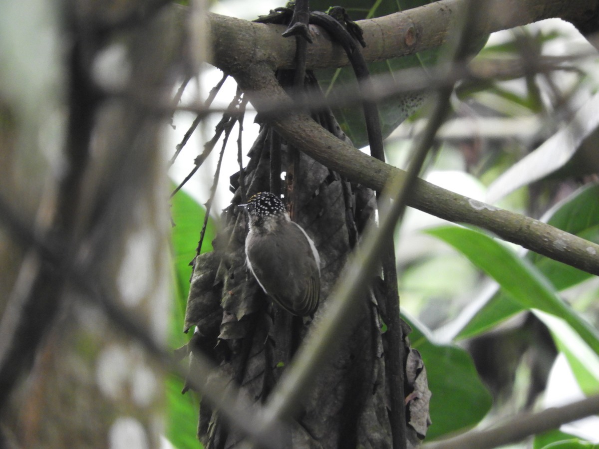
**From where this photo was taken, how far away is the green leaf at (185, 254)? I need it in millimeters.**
731mm

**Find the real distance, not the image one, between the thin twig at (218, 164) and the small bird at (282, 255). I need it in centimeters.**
14.6cm

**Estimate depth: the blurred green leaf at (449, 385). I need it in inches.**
25.3in

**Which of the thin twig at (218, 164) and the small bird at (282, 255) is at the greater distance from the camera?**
the small bird

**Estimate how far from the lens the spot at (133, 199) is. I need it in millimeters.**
330mm

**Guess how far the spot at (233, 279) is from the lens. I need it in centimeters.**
50.6cm

